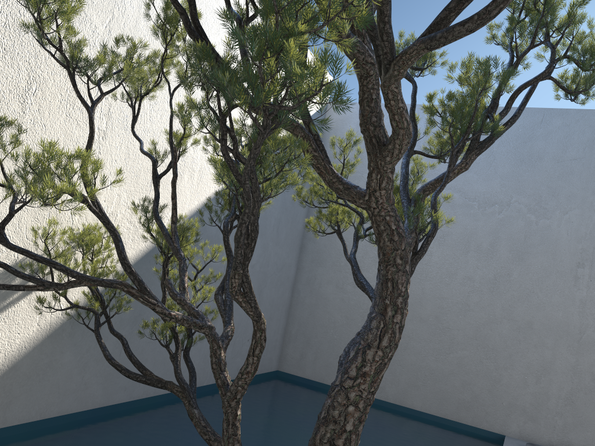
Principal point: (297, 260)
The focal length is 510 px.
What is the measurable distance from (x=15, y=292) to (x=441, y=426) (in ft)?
11.2

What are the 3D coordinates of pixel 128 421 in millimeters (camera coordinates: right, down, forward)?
(-1001, 952, 3037)

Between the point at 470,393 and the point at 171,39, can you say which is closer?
the point at 171,39

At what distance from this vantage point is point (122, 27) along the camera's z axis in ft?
9.00

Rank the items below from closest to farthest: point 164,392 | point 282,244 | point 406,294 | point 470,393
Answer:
1. point 406,294
2. point 164,392
3. point 470,393
4. point 282,244

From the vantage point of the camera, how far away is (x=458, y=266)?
4.51m

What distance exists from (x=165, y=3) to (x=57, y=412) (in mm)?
2128

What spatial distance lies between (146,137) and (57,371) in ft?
4.59

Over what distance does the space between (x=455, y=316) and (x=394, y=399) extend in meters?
0.93

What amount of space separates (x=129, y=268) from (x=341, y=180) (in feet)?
2.70

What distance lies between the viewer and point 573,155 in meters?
4.21

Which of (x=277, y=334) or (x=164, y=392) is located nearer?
(x=164, y=392)

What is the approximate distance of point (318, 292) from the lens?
504 cm

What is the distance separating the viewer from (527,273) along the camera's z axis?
14.0 ft

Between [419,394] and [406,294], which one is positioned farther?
[419,394]

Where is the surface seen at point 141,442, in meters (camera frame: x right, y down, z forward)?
(-0.83, 0.98, 2.75)

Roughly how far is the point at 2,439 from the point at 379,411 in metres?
2.93

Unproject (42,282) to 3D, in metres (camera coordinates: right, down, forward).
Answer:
(-0.86, 0.07, 1.73)

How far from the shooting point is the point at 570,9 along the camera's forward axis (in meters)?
1.95

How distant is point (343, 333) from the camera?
4888 mm

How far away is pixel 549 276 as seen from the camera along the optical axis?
420 cm

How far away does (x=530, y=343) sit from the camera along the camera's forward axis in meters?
4.21

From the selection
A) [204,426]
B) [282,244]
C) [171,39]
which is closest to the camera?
[204,426]
